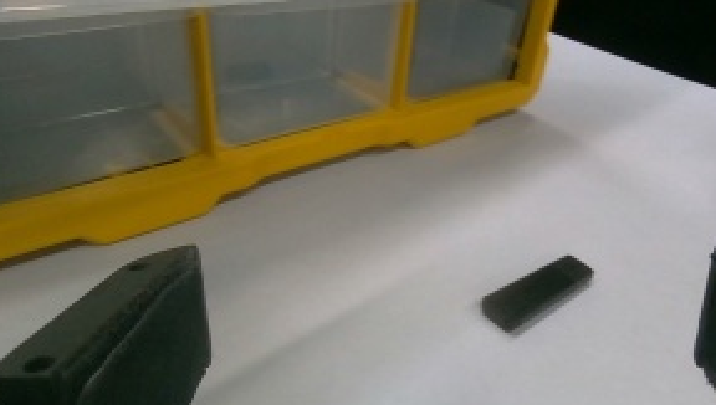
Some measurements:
How much farther the spot at pixel <346, 155> is than the spot at pixel <269, 239> from the camera: 7 centimeters.
The distance from the camera to the spot at pixel <302, 120> is 30 centimeters.
Depth comparison of the spot at pixel <610, 177> and the spot at pixel <523, 262>: the farther is the spot at pixel <610, 177>.
Looking at the spot at pixel <645, 190> and the spot at pixel <3, 78>, the camera sits closer to the spot at pixel <3, 78>.
The distance from the spot at pixel <302, 120> to the spot at pixel <645, 190> is 22 centimeters.
The spot at pixel <523, 262> lies at a distance from the spot at pixel <3, 78> of about 23 centimeters.
